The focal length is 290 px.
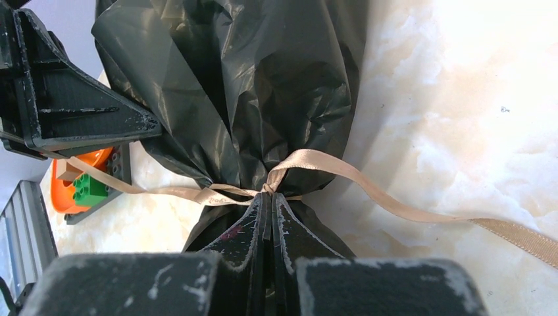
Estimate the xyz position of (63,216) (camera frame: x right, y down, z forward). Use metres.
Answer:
(-0.300, 0.078, 0.391)

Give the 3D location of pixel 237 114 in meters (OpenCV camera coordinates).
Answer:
(-0.022, -0.023, 0.148)

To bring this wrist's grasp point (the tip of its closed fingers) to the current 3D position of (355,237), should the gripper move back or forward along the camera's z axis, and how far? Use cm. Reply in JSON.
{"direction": "forward", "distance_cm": 2.8}

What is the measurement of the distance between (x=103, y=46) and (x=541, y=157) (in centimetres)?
25.4

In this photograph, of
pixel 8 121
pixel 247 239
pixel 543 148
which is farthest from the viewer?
pixel 8 121

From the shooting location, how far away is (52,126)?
0.203 meters

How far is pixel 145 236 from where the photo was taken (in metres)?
0.287

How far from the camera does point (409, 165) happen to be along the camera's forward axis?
169 mm

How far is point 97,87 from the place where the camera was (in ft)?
0.704

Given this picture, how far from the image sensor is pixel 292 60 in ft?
0.483

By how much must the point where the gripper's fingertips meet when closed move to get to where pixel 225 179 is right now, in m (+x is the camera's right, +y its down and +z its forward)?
(-0.029, -0.009, 0.024)

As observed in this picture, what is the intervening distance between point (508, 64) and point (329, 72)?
3.83 inches

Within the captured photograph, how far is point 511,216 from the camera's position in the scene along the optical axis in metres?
0.139

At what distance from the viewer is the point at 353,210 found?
0.595 ft

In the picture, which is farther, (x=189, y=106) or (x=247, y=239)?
(x=189, y=106)

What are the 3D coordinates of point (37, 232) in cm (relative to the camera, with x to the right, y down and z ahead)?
(-36.7, 10.9, 42.7)

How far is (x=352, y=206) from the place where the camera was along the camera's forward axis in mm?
182

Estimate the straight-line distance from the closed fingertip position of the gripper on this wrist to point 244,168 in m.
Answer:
0.024

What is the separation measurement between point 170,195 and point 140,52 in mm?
150

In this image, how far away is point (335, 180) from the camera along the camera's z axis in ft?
0.629

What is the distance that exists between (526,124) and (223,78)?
0.521 feet

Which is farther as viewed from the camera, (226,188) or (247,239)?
(226,188)

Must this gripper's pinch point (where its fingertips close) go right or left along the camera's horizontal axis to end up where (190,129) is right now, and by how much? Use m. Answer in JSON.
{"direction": "left", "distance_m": 0.051}

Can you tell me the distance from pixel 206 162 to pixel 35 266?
1.325 feet

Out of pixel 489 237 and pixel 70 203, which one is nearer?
pixel 489 237

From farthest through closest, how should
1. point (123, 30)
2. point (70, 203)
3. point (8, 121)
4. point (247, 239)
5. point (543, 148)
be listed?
1. point (70, 203)
2. point (8, 121)
3. point (123, 30)
4. point (543, 148)
5. point (247, 239)

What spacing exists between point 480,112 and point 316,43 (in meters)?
0.099
